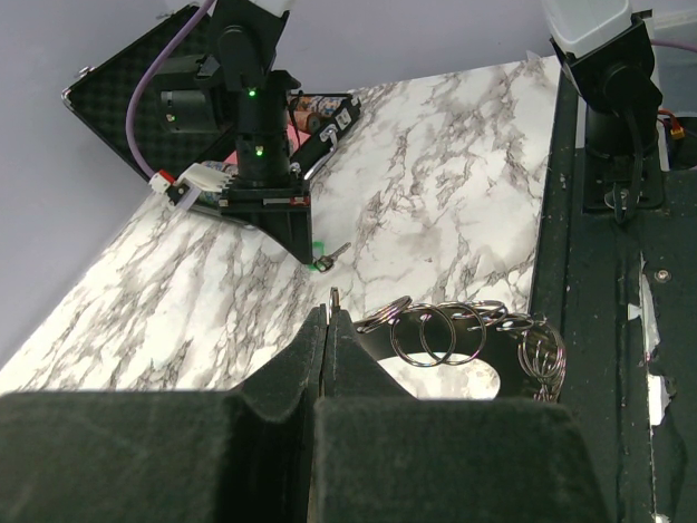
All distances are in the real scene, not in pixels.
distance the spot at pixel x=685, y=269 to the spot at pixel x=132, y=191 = 85.1 cm.
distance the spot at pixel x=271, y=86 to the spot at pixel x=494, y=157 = 29.7 cm.
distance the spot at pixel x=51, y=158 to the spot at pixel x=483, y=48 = 73.8 cm.
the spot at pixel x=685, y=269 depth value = 36.6 cm.
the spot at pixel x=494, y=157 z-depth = 55.3 cm.
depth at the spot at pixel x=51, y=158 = 70.7 cm.
